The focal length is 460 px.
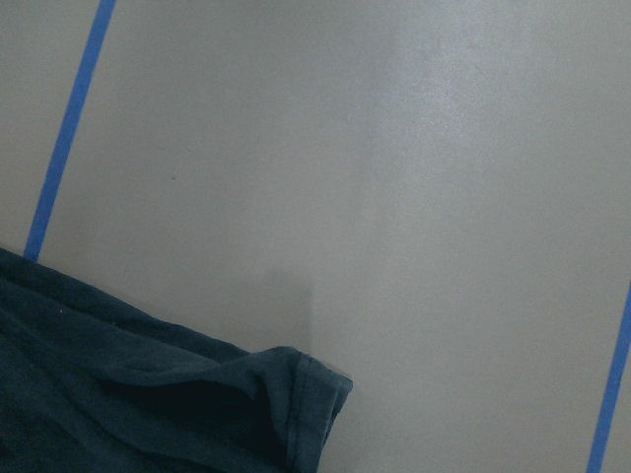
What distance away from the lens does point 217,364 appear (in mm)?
273

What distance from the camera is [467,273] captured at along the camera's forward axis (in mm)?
310

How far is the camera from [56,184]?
11.50 inches

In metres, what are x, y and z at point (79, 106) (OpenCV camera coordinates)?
(-0.154, -0.083, 0.296)

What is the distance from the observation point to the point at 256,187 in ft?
0.991

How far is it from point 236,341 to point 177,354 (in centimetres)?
3.7

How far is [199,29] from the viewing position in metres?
0.304

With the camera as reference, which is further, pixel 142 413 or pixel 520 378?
pixel 520 378

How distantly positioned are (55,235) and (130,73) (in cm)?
11.5

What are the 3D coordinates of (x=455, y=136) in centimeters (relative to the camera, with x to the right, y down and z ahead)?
(9.6, -6.8, 31.4)

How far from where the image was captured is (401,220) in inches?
12.15

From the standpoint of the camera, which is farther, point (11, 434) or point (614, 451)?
point (614, 451)

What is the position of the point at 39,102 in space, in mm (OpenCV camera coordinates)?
(-179, -86, 294)

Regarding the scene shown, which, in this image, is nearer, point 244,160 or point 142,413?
point 142,413

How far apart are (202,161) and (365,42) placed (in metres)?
0.137

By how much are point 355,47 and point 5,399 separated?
315mm

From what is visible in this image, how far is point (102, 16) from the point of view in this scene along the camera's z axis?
0.984ft

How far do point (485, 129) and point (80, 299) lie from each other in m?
0.288

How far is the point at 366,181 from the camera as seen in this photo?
0.308 m

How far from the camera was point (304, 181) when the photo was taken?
1.000 feet

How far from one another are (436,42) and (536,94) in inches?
3.13
